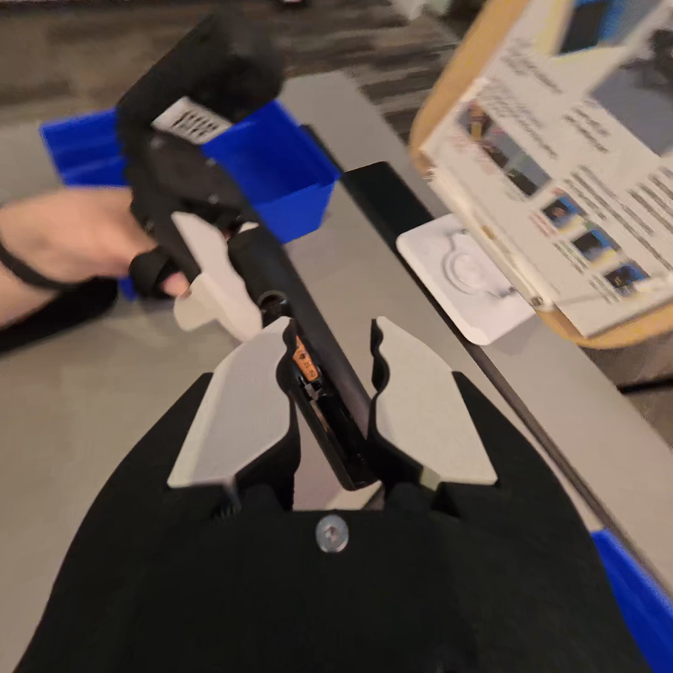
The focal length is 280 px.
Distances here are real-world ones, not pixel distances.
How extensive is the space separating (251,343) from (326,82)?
2.432 feet

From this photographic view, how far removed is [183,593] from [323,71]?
101.61 inches

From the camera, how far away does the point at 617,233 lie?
0.820 ft

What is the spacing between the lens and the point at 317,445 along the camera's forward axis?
1.115 ft

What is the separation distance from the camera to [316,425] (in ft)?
0.580

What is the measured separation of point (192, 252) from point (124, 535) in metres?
0.144

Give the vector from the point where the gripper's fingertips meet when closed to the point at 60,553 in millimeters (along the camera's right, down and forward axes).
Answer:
(-261, 213, 123)

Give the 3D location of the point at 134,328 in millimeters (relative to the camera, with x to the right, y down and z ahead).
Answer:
(-255, -10, 357)

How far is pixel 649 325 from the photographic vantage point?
9.89 inches

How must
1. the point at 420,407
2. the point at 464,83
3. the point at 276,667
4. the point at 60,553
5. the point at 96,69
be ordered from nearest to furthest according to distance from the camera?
1. the point at 276,667
2. the point at 420,407
3. the point at 60,553
4. the point at 464,83
5. the point at 96,69

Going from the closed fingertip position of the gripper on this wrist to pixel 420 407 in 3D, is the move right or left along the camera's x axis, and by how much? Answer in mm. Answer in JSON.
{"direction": "right", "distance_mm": 25}

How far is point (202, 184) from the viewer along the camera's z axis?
7.41 inches

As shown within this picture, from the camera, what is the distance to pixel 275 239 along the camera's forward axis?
190mm

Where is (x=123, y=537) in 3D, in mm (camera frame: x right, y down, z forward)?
(-40, 38, 53)

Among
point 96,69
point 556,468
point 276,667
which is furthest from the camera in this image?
point 96,69

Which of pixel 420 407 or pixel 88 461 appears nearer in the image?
pixel 420 407

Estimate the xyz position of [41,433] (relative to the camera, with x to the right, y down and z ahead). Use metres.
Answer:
(-0.315, 0.104, 0.301)

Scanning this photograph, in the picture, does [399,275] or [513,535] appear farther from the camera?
[399,275]

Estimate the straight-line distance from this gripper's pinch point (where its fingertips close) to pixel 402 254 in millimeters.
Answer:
358

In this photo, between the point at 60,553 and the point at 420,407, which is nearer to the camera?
the point at 420,407

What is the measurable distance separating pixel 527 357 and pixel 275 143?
513 millimetres

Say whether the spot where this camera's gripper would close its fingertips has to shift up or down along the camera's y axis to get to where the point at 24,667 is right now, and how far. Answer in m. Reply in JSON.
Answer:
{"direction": "down", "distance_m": 0.053}

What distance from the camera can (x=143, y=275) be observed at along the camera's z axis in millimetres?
168

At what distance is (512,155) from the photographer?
0.288 m

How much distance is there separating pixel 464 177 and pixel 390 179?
9.44 inches

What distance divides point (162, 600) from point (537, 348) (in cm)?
52.6

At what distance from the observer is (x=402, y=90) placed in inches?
77.05
